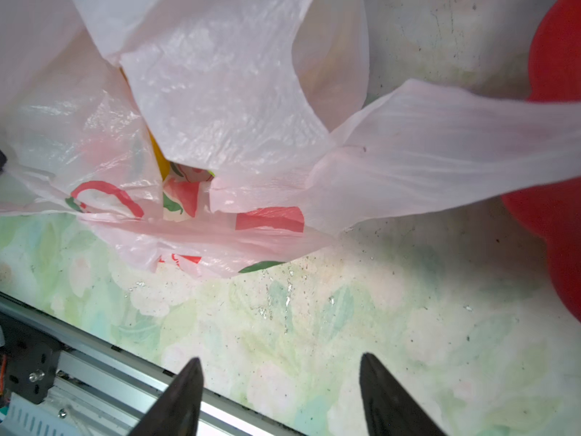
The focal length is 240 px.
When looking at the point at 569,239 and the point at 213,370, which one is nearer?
the point at 569,239

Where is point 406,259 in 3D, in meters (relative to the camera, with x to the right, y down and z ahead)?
(0.101, 0.034, 0.220)

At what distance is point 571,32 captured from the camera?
174 mm

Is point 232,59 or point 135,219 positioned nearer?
point 232,59

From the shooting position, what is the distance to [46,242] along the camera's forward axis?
28.5cm

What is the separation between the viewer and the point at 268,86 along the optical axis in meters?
0.085

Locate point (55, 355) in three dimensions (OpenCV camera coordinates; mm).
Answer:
(-274, 149, 266)

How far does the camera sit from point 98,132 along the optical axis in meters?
0.148

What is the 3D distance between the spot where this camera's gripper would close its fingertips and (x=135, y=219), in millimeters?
114

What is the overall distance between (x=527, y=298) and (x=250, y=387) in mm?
252

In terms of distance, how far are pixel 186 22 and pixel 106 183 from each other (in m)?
0.115

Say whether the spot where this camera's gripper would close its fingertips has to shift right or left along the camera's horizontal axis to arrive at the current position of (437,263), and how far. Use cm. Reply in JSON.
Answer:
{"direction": "right", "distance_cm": 13.1}

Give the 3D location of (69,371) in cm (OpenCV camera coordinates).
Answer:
(-26.2, 16.9, 27.1)

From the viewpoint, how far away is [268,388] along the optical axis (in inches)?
9.24

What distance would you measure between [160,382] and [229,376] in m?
0.081

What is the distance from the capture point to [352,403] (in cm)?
22.2

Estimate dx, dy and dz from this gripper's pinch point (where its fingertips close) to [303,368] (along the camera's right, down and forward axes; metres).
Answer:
(0.018, 0.080, 0.138)

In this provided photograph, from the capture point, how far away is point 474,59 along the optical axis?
219 mm

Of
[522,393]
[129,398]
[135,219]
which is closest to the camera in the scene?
[135,219]

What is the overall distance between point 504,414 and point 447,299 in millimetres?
96

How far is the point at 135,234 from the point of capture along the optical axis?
135mm

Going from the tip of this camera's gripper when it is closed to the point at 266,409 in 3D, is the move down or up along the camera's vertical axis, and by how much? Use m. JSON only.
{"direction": "down", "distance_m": 0.123}

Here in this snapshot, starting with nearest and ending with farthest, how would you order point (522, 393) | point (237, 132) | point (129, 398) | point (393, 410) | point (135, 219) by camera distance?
point (393, 410) < point (237, 132) < point (135, 219) < point (522, 393) < point (129, 398)

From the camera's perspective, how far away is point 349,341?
0.736 feet

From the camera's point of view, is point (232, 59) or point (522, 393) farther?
point (522, 393)

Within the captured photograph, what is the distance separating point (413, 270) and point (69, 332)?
1.266 feet

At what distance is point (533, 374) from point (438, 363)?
6.9 cm
